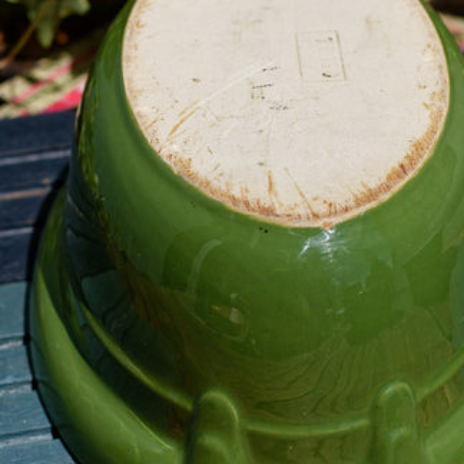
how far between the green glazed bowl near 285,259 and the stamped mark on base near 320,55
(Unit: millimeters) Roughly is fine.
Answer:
108 mm
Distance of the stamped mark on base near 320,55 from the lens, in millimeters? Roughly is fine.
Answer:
603 mm
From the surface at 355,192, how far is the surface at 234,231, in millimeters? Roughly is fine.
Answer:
51 mm
